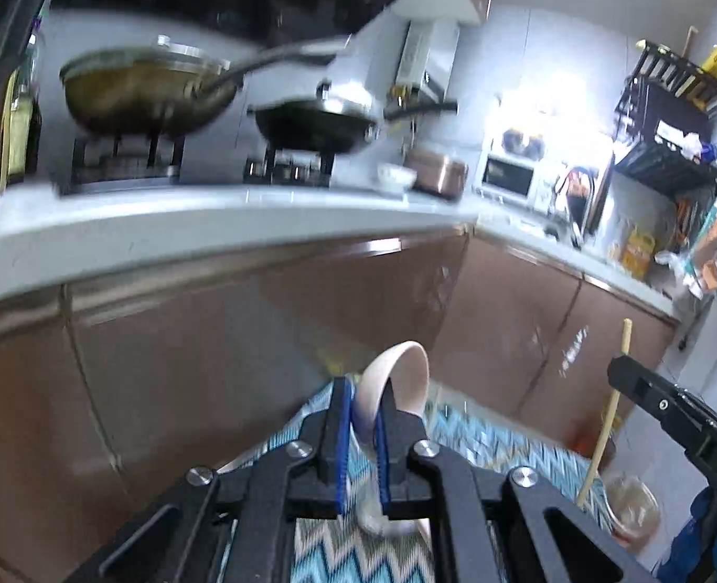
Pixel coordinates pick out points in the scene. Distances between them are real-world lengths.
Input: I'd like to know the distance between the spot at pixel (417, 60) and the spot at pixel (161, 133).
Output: 127.8 cm
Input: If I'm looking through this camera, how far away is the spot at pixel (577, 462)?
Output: 48.1 cm
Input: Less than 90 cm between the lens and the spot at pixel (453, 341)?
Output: no
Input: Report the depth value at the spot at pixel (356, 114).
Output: 61.8 cm
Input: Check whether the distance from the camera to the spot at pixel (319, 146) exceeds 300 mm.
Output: yes
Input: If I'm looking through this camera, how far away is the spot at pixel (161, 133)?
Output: 38.9 cm
